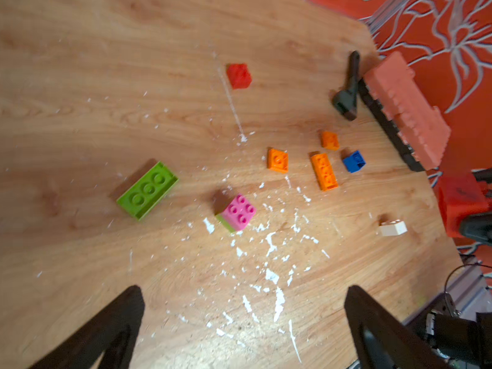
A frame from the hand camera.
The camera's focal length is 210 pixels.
(1) For a grab at the centre of this view, which way should the robot correct to get the long orange brick near (324, 171), right or left?
Solution: right
(2) In pixel coordinates, is x of the square orange brick near (278, 160) minus x of the white brick near (393, 228) positive or negative?
Solution: negative
(3) Switching sharp focus from the pink brick near (238, 211) to the white brick near (393, 228), should the focus distance move farther or nearer?
Solution: farther
(4) In a left-right mirrored copy of the photo, which side of the blue brick near (354, 161) is the square orange brick near (278, 160) on, right or left?
Solution: right
(5) If x increases rightward in the image, is the image x of the long lime green brick near (147, 190) minus the image x of the blue brick near (354, 161) positive or negative?
Solution: negative
(6) If the screen darkens row by row starting at the top, which of the white brick near (393, 228) or the square orange brick near (278, 160) goes dark first?
Solution: the square orange brick
